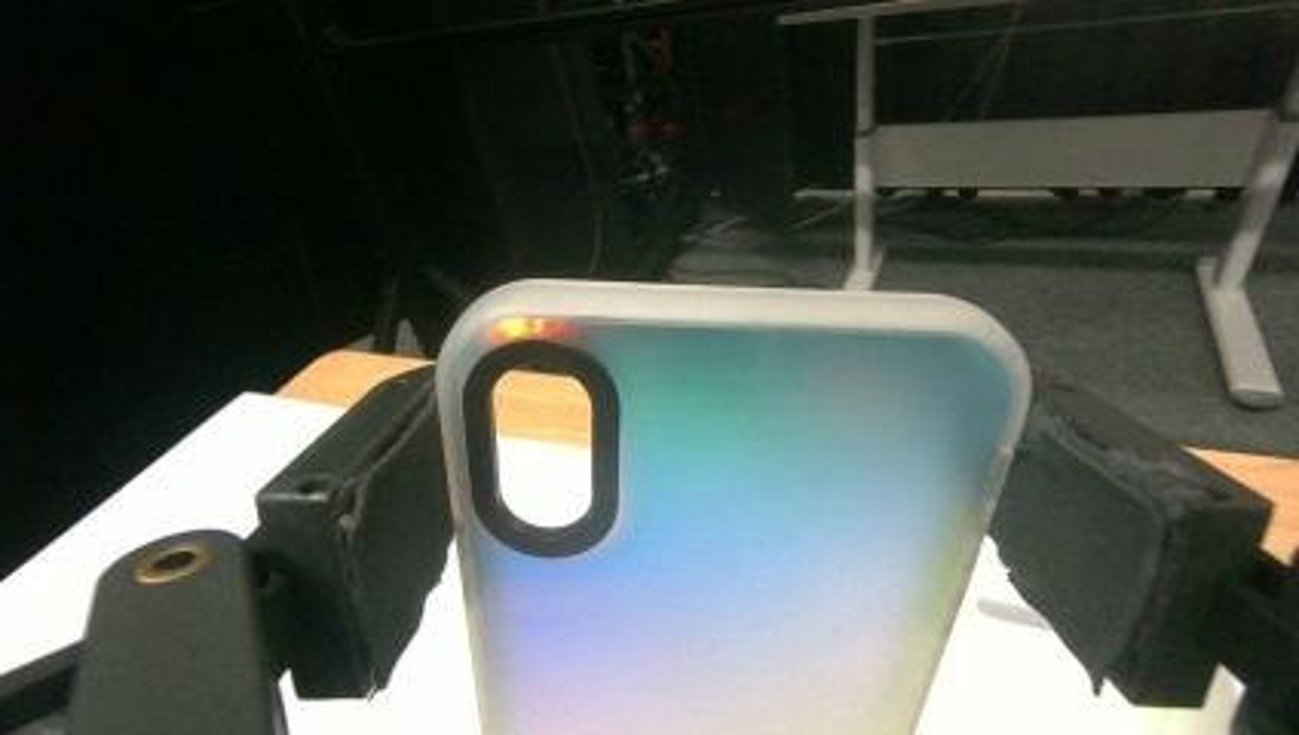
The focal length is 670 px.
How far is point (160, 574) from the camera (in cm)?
6.0
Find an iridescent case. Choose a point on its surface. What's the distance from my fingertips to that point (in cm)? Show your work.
Where the fingertips would meet: at (700, 405), depth ≈ 11.2 cm
Iridescent case: at (733, 604), depth ≈ 8.7 cm
Forward = object depth − fingertip depth = 8.7 − 11.2 = -2.5 cm
Right of the fingertips ≈ 0.2 cm
Down from the fingertips ≈ 2.5 cm
Straight-line distance = √(forward² + right² + down²) = √((-2.5)² + 0.2² + 2.5²) = 3.5 cm
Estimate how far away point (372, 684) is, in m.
0.072
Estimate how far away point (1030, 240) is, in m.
1.777
